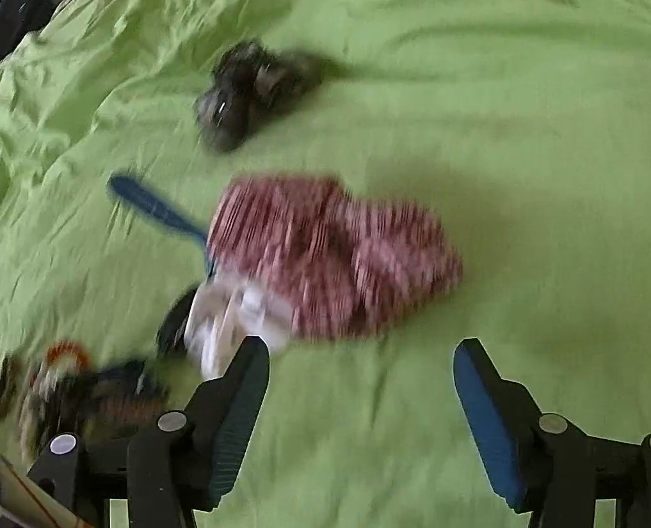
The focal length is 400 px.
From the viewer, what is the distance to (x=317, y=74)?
0.928 ft

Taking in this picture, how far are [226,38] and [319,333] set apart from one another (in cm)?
32.9

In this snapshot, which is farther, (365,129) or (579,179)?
(365,129)

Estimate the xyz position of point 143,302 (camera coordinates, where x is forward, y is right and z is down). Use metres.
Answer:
(0.230, -0.116, 0.025)

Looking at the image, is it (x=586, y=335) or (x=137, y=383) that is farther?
(x=137, y=383)

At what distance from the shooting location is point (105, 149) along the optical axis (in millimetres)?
359

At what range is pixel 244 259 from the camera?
0.152m

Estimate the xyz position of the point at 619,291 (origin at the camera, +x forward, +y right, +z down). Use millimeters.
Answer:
(126, 117, 13)

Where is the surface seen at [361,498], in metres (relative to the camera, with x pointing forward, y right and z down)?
(0.128, 0.012, 0.088)

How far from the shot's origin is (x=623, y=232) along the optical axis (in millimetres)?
136

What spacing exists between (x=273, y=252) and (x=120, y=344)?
0.466 feet

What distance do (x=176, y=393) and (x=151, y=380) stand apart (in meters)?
0.015

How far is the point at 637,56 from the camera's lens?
0.168 metres

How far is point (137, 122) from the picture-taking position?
1.173 feet

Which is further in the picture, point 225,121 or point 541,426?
point 225,121

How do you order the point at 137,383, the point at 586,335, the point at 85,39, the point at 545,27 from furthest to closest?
the point at 85,39
the point at 545,27
the point at 137,383
the point at 586,335

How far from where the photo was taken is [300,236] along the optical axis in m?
0.149

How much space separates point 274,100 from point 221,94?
4.3 centimetres

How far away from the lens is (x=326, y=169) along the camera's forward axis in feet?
0.764

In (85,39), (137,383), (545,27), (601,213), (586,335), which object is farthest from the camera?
(85,39)

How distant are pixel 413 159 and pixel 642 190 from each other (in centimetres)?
12.5

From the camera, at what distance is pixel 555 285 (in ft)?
0.460

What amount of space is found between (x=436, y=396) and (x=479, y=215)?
86 millimetres
